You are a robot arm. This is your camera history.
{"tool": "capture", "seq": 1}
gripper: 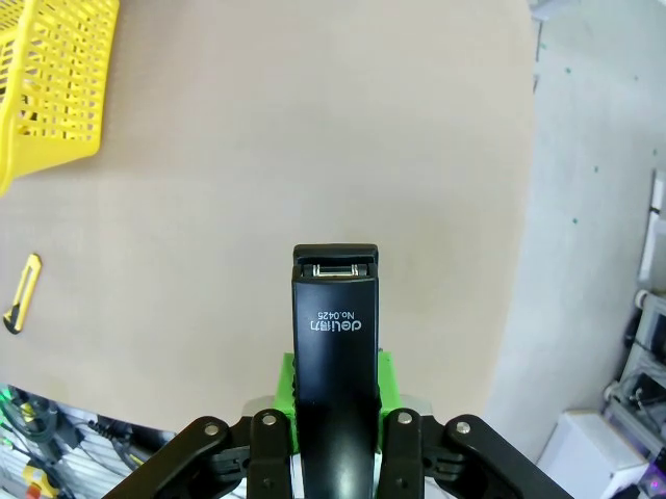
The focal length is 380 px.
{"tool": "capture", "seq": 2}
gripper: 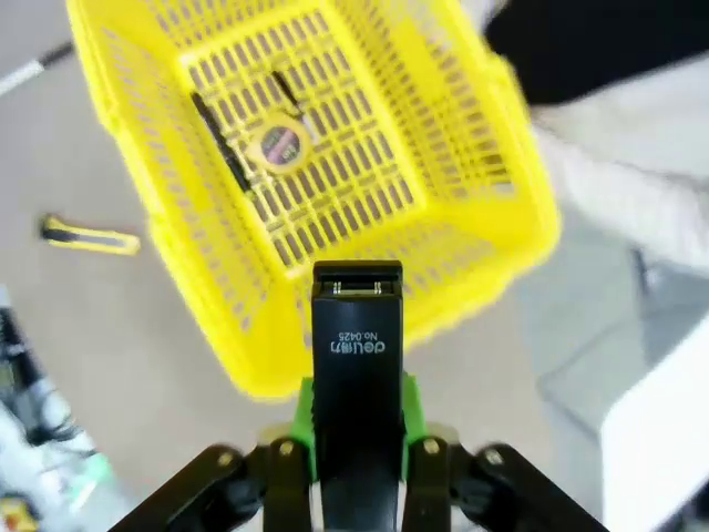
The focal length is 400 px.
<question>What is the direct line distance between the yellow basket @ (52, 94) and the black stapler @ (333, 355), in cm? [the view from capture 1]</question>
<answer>31.2 centimeters</answer>
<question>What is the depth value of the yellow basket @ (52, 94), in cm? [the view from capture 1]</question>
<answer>23.1 centimeters</answer>
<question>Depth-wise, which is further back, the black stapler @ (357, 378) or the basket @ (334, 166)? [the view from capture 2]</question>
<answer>The basket</answer>
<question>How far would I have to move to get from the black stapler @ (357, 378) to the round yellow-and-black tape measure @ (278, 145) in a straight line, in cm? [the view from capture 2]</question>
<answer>32.7 centimeters</answer>
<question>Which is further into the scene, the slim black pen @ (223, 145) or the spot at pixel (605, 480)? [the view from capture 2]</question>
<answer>The spot at pixel (605, 480)</answer>
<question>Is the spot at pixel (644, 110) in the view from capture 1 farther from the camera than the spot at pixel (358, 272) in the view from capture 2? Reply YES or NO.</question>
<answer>YES</answer>
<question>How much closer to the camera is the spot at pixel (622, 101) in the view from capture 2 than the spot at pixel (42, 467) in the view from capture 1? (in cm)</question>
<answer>32.7 centimeters</answer>
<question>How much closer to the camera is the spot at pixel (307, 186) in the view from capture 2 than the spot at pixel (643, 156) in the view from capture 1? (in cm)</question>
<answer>82.5 centimeters</answer>
